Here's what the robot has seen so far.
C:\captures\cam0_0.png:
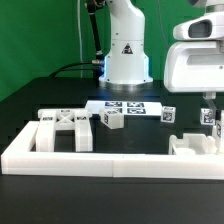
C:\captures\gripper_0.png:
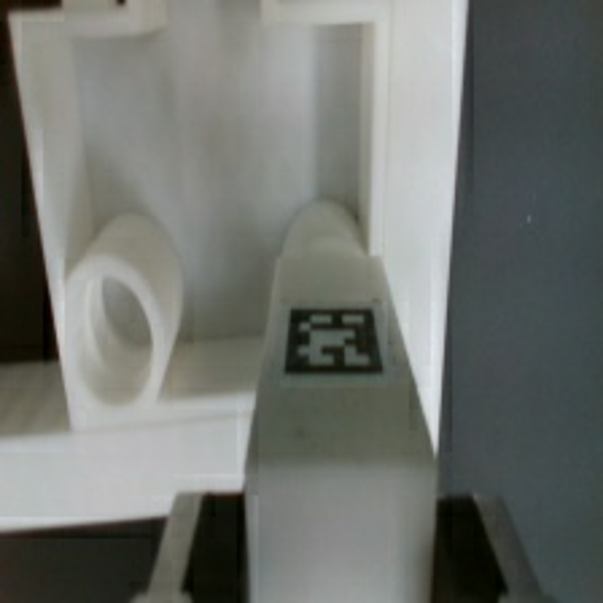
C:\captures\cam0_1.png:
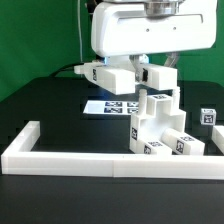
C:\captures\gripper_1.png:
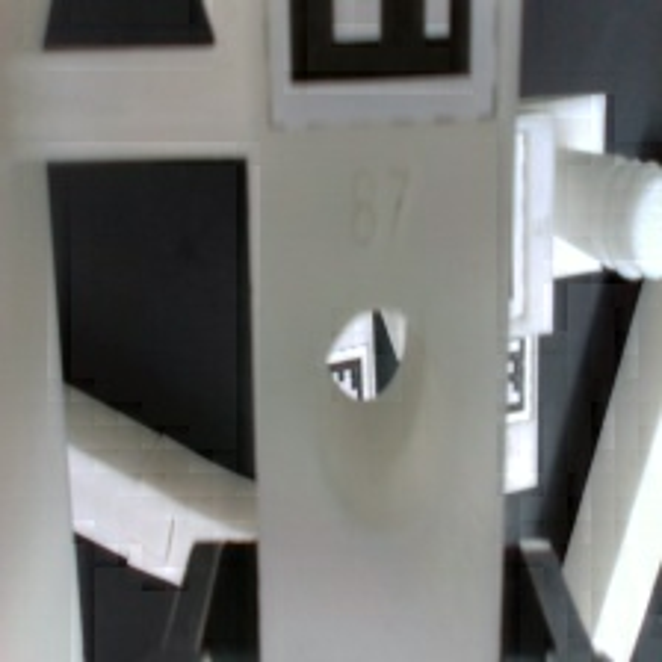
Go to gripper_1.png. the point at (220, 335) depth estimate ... 21.5 centimetres
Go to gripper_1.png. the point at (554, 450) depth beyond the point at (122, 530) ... 3.4 centimetres
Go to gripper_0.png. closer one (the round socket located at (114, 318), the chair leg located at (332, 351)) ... the chair leg
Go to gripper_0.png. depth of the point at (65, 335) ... 14.2 centimetres
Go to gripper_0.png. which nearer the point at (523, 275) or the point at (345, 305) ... the point at (345, 305)
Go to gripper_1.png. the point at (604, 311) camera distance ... 22.3 centimetres
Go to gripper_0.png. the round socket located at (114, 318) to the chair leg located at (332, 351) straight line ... 11.0 centimetres
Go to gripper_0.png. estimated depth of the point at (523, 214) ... 16.2 centimetres
